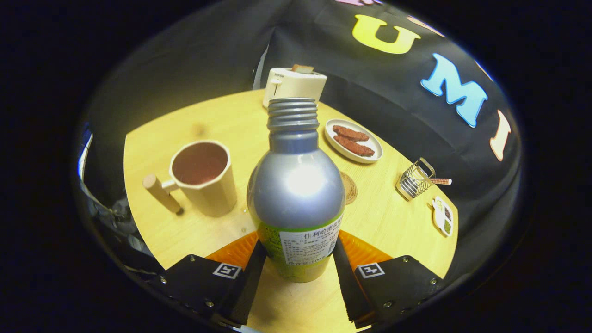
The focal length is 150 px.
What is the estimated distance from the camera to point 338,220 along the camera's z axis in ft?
0.29

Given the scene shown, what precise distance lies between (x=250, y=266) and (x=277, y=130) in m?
0.10

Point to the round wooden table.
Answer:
[152, 231]

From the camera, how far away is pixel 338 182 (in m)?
0.09

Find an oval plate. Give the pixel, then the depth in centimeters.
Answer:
(354, 141), 44.8 centimeters

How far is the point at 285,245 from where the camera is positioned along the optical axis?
0.279 ft

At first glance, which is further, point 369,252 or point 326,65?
point 326,65

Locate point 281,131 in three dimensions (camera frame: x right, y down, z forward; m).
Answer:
(-0.010, -0.025, 0.077)

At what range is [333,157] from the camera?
0.39 meters

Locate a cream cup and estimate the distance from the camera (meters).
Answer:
(203, 173), 0.231 meters

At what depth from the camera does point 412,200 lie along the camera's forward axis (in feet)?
1.11

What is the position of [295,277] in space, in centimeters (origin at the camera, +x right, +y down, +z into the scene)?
(-0.5, 12.0, 11.6)

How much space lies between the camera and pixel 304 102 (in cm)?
7.4

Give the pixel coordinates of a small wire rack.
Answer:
(416, 180)

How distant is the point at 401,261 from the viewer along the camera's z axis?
6.3 centimetres

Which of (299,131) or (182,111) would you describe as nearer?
(299,131)

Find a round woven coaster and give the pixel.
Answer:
(349,187)

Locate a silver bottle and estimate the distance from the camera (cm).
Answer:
[296, 189], 7.4 cm

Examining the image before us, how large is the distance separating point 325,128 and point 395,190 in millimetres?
290

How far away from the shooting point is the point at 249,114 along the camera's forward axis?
0.47 meters

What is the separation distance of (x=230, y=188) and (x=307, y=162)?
0.494 feet

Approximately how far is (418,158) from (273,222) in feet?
2.39

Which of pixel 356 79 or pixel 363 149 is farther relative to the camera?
pixel 356 79
